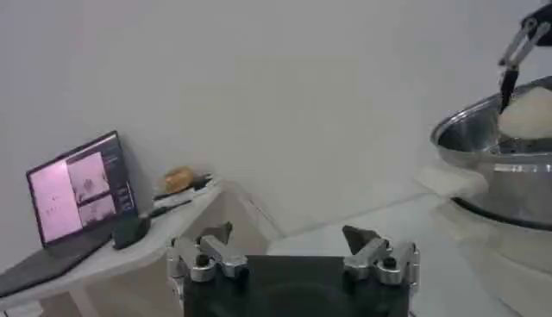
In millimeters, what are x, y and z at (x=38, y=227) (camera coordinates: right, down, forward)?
(-755, 221, 905)

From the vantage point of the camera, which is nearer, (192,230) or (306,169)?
(306,169)

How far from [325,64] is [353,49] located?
0.068m

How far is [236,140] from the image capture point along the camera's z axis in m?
0.759

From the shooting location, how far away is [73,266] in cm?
57.1

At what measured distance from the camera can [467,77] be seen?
603 mm

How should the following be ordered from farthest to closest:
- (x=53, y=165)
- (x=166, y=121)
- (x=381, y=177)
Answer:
(x=53, y=165), (x=166, y=121), (x=381, y=177)

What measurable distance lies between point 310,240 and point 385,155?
0.283 m

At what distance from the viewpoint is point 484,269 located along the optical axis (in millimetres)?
377

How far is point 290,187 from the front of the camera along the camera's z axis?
0.761m

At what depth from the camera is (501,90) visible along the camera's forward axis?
0.361 m

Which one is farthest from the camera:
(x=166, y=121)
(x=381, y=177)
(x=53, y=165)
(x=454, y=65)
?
(x=53, y=165)

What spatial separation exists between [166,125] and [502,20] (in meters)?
0.809

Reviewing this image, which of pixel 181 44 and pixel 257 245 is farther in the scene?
pixel 257 245

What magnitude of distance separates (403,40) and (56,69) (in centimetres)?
93.7

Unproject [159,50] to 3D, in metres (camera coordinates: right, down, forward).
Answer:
(-0.302, -0.285, 0.743)

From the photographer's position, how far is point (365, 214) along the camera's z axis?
0.724 metres

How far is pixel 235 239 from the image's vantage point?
832 millimetres

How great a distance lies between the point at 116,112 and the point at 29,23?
13.51 inches

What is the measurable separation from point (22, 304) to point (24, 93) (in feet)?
2.088

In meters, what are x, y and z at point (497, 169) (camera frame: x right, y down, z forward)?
(0.213, 0.010, 0.269)

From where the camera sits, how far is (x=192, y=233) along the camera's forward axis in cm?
85.9
